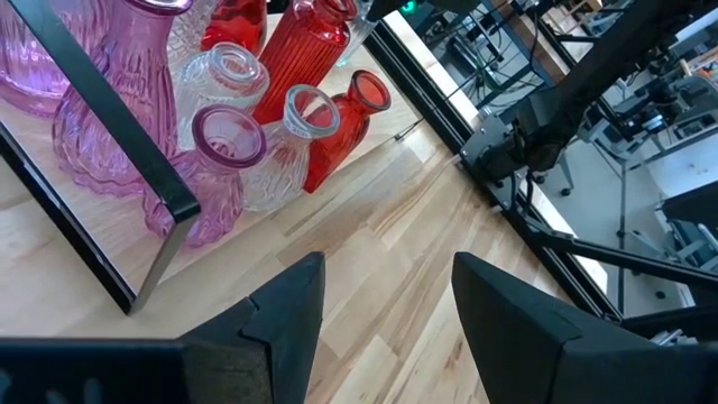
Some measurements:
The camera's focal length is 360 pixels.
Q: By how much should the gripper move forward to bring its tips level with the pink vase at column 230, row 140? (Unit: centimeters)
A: Around 8.4 centimeters to go.
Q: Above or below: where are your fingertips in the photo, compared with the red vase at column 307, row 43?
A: The fingertips appear below the red vase at column 307, row 43 in the photo.
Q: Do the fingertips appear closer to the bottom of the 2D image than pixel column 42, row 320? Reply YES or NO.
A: NO.
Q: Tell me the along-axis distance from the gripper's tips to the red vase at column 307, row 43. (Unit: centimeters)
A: That'd be 19.6 centimeters.
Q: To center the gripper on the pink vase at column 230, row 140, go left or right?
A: Left, as far as I can tell.
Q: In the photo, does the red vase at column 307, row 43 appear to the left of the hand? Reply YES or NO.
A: YES
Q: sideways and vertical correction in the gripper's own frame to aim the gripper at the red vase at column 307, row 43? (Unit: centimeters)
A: The alignment correction needed for the red vase at column 307, row 43 in the tool frame is 5.0 centimeters to the left and 7.7 centimeters up.
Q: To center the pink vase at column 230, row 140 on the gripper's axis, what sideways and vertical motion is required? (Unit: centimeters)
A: Go 7.6 centimeters to the left and 2.4 centimeters up.
